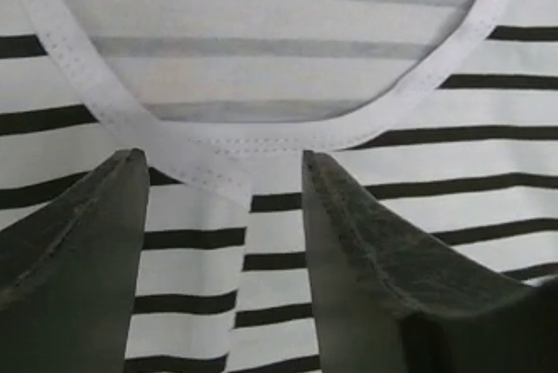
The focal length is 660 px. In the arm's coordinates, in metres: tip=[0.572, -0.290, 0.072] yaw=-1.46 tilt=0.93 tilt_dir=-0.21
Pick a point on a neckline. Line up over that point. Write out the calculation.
Neckline: pixel (201, 156)
Spot straight below the gripper: (169, 147)
Error right in the image ≈ 0.010 m
Error up in the image ≈ -0.003 m
Image right, in the arm's axes = (cos(yaw), sin(yaw)) = (cos(-1.46), sin(-1.46)) = (0.111, -0.994)
Image up, in the arm's axes = (-sin(yaw), cos(yaw)) = (0.994, 0.111)
Move = error right * image right + error up * image up = 0.010 * (0.111, -0.994) + (-0.003) * (0.994, 0.111) = (-0.002, -0.010) m
Goal = tip + move = (0.572, -0.290) + (-0.002, -0.010) = (0.570, -0.300) m
Distance to move = sqrt((-0.002)^2 + (-0.010)^2) = 0.010 m
Lined up before moving (within 0.02 m)? 0.010 < 0.02, so yes
